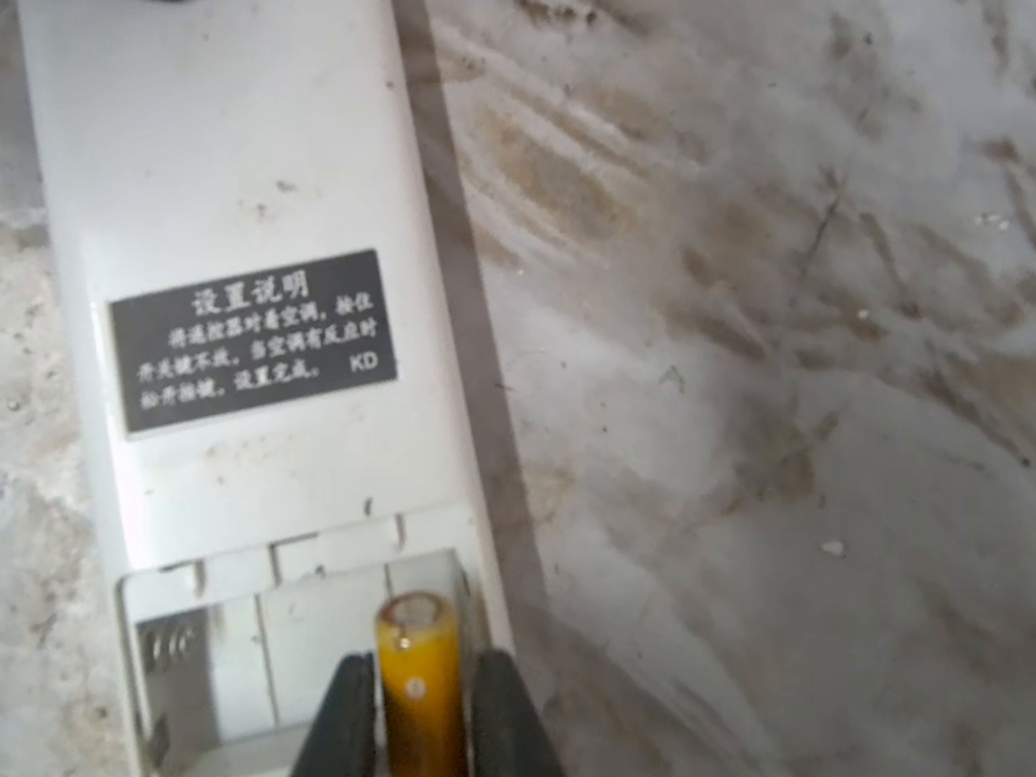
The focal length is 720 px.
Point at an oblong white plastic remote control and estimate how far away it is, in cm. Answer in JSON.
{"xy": [238, 151], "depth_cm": 9.9}
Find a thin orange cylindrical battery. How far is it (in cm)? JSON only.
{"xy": [421, 712], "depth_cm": 8.5}
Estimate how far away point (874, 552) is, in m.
0.12
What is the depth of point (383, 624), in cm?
8.6
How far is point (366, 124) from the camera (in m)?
0.10
